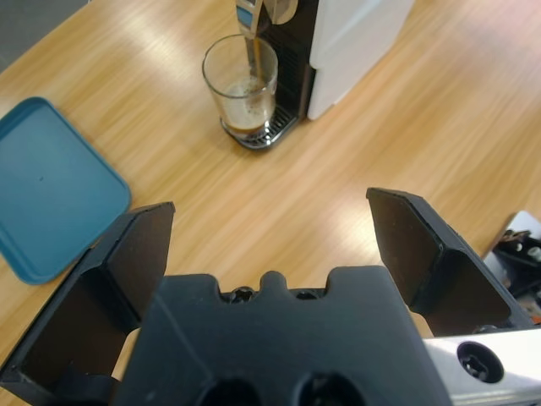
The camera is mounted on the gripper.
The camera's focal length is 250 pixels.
Prompt: Where along the depth axis is the surface at column 96, row 331, counting from the camera, in metres?
Response: Relative to the camera, the surface at column 96, row 331 sits at a depth of 0.074m.

Prompt: Find how much deeper the surface at column 151, row 118 is than the surface at column 292, row 18 in this image. (in metres)
Response: With the surface at column 292, row 18 set to zero depth, the surface at column 151, row 118 sits at 0.141m.

Prompt: Verify: the surface at column 194, row 26 has smaller depth from the camera than the surface at column 340, row 214. Yes or no?
Response: no

Prompt: How far away from the viewer does the surface at column 85, row 386 sit, in metres?
Response: The camera is separated from the surface at column 85, row 386 by 0.059m.

Prompt: what is distance of the surface at column 11, row 317 to the camera
(in metres)
Response: The camera sees the surface at column 11, row 317 at a depth of 0.295m.

Prompt: dist the surface at column 292, row 18 to the surface at column 151, row 118, in metres?
Response: The real-world distance between the surface at column 292, row 18 and the surface at column 151, row 118 is approximately 0.235m.

Prompt: Say how far the surface at column 96, row 331 is from the surface at column 340, row 214. (in metres)
Response: Between the surface at column 96, row 331 and the surface at column 340, row 214, the distance is 0.281m.

